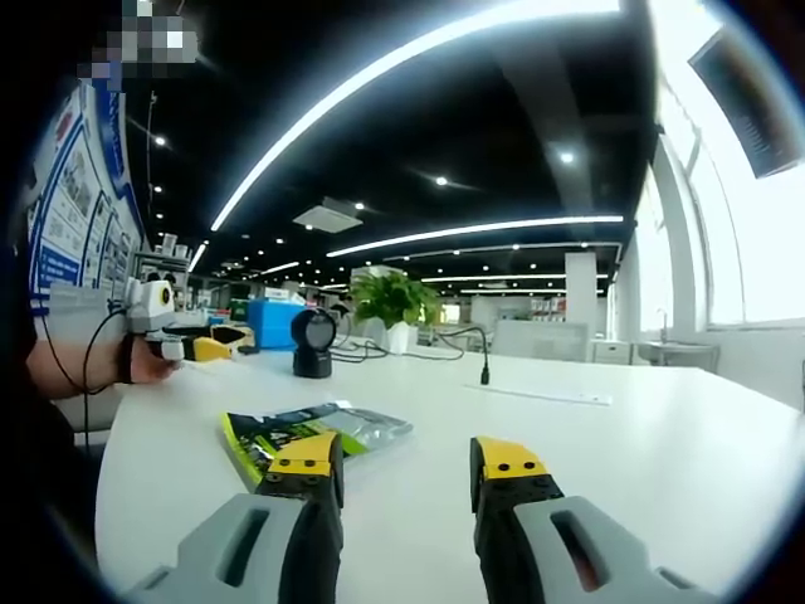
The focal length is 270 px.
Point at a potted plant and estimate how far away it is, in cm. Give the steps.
Pixel: (395, 298)
Endpoints: (360, 275), (411, 322)
Apparent size = √((411 - 360)² + (322 - 275)²) = 69 px
Physical size ≈ 26.1 cm
Depth = focal length × physical size / apparent size = 270 × 26.1 / 69 = 102.1 cm
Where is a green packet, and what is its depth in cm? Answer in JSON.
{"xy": [255, 437], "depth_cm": 17.7}
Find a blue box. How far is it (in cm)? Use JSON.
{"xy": [269, 317], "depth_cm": 71.3}
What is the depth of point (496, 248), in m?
4.793
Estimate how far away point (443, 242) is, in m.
4.897
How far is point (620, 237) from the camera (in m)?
3.672
